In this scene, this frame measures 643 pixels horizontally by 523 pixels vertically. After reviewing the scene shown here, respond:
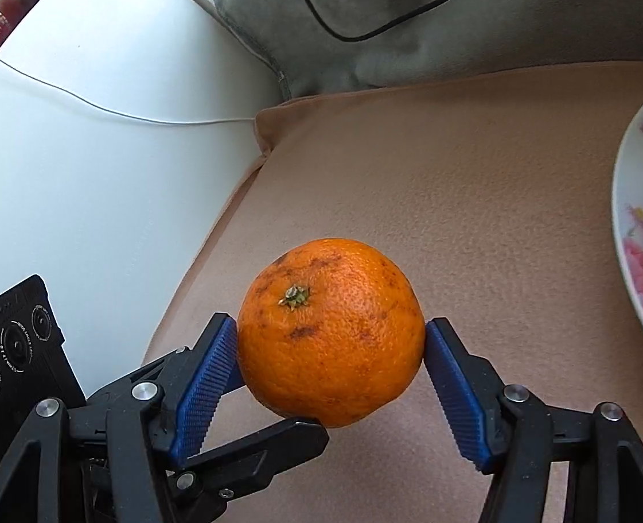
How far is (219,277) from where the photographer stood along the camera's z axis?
38.2 cm

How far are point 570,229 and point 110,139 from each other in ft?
1.427

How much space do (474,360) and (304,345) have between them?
0.050 m

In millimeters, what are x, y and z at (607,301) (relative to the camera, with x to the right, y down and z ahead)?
(133, 22, 124)

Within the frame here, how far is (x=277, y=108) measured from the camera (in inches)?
15.95

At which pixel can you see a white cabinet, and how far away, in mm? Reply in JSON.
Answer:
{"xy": [65, 128], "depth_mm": 300}

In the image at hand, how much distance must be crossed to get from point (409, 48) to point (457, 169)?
11.8 centimetres

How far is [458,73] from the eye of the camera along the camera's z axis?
236 millimetres

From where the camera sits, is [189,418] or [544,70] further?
[544,70]

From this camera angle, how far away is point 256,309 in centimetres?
11.8

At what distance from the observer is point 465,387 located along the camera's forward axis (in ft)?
0.266

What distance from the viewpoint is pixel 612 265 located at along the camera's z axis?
12.8 cm

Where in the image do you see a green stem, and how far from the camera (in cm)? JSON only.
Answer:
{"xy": [295, 297], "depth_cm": 11.2}

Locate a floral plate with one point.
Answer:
[636,191]

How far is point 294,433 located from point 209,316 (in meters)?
0.276

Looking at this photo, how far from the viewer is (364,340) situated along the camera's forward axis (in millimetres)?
104

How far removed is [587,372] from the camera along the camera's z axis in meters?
0.119

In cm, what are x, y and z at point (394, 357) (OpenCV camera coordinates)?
(2.3, 3.0, 10.7)

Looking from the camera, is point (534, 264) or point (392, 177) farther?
point (392, 177)

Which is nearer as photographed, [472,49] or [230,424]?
[472,49]
